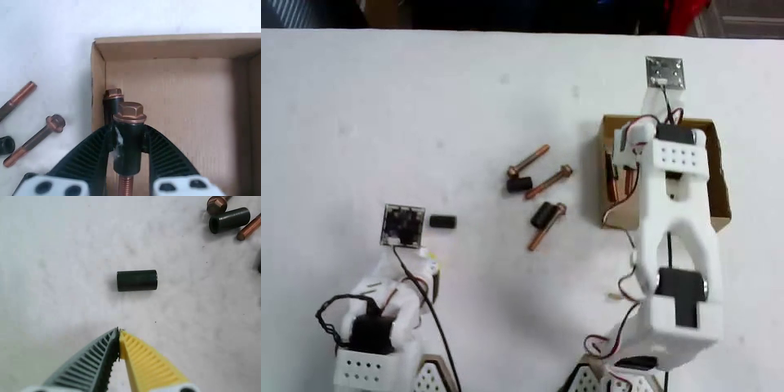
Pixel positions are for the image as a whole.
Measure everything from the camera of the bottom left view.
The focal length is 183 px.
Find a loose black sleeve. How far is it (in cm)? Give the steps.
Location: (137, 280)
Endpoints: (117, 281), (157, 279)
Size in the image = sqrt((157 - 117)^2 + (281 - 279)^2) = 40 px
Real size: about 3.4 cm
Distance = focal length * real size / size in the image = 183 * 3.4 / 40 = 15.6 cm
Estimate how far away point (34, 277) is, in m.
0.168
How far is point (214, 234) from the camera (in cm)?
18.2
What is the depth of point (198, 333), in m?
0.152
